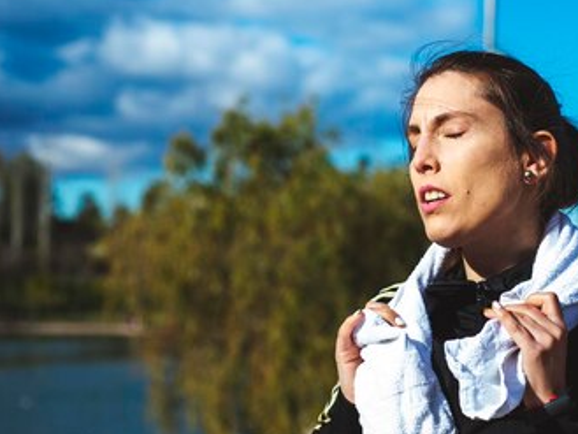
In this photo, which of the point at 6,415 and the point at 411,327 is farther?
the point at 6,415

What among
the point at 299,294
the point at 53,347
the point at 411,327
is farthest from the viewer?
the point at 53,347

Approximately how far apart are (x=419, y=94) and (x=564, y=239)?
1.03 ft

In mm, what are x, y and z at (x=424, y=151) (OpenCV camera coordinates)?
(195, -94, 1814)

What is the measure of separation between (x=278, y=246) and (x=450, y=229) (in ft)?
31.0

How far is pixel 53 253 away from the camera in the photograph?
66.6 m

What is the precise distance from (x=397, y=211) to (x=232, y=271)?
62.1 inches

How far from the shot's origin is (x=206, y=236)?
38.2 ft

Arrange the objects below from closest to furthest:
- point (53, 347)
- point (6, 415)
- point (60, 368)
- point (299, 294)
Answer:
point (299, 294)
point (6, 415)
point (60, 368)
point (53, 347)

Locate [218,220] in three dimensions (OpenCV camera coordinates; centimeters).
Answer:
(-64, 3, 1162)

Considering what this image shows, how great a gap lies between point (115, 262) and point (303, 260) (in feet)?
8.02

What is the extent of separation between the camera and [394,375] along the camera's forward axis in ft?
5.60

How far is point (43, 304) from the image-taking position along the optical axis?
5784cm

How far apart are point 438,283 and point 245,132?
10754mm

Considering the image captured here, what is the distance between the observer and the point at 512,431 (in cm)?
172

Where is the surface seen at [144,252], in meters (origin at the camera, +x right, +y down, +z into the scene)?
(-1.36, 0.33, 12.15)

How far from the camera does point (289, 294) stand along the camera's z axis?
35.6 ft

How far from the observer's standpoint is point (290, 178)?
1199cm

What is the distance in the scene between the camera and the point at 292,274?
11.0 metres

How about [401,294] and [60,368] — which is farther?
[60,368]

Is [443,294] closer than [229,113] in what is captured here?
Yes

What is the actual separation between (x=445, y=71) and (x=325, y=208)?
366 inches

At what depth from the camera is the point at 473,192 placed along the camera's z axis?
1.79 metres
